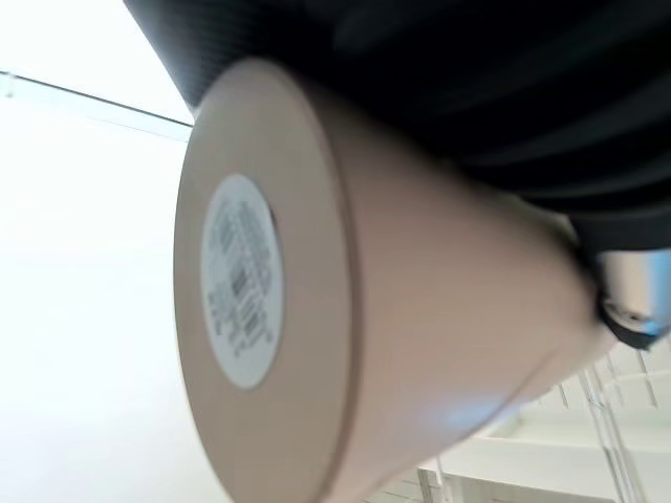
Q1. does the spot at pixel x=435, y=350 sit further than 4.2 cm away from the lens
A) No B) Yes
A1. B

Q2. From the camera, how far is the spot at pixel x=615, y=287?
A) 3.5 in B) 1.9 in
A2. A

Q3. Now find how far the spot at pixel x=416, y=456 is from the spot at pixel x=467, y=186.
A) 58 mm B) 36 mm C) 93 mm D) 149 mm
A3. A

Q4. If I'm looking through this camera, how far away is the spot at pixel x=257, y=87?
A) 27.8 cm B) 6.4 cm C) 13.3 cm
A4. B

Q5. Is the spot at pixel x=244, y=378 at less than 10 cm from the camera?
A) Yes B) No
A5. A

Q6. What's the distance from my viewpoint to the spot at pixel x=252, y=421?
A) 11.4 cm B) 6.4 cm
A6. B

